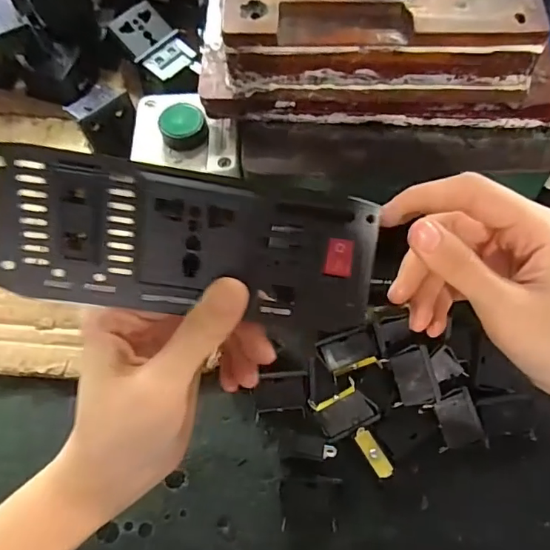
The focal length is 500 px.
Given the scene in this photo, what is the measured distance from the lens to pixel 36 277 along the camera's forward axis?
20.6cm

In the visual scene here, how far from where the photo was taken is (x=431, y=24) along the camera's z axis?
283mm

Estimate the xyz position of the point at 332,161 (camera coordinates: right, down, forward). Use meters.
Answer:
(0.036, -0.067, 0.310)

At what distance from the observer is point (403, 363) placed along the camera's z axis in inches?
11.08

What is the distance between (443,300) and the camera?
23.3cm

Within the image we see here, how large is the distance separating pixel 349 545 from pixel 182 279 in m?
0.179

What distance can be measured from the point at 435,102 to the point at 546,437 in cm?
21.4

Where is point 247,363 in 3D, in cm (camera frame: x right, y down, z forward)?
(-1.1, 4.0, 22.2)

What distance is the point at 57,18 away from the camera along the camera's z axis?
41.0cm

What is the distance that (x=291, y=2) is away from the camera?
0.298 metres

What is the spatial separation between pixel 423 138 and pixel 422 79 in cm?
3.3

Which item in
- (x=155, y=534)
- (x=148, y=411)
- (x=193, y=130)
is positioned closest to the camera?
(x=148, y=411)

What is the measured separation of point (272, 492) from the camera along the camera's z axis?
0.283m

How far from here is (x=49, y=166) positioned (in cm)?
19.3

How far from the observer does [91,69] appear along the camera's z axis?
16.91 inches

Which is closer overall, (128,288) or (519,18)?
(128,288)

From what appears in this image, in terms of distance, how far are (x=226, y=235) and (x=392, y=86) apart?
17.0 cm

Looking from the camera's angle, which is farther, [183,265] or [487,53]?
[487,53]

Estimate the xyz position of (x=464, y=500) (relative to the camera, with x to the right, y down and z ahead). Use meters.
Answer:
(0.111, 0.133, 0.272)

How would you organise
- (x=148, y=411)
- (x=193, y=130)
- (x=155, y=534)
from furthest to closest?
(x=193, y=130)
(x=155, y=534)
(x=148, y=411)

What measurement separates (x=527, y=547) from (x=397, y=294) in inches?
6.78

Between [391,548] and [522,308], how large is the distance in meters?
0.160

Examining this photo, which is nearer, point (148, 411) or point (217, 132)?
point (148, 411)
